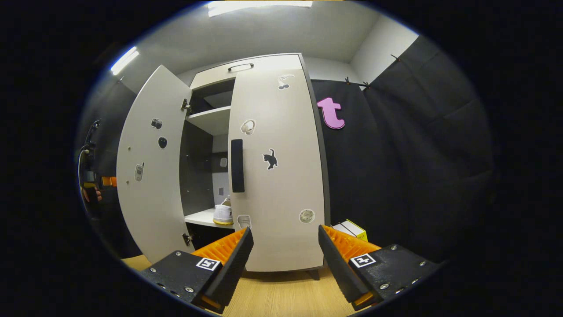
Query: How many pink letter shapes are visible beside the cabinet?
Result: One pink letter.
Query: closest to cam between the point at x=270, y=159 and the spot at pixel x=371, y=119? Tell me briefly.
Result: The closer one is the point at x=270, y=159.
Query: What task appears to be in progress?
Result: The gripper appears to be opening or closing a cabinet, or reaching for something inside it.
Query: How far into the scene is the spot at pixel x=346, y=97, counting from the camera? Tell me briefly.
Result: The spot at pixel x=346, y=97 sits about 869 mm away.
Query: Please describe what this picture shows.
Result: A fisheye view shows a two-jawed gripper with orange inner surfaces in front of a pale cabinet with one door open, beside dark curtains.
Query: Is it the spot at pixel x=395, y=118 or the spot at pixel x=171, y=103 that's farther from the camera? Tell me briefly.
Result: I'd go with the spot at pixel x=395, y=118.
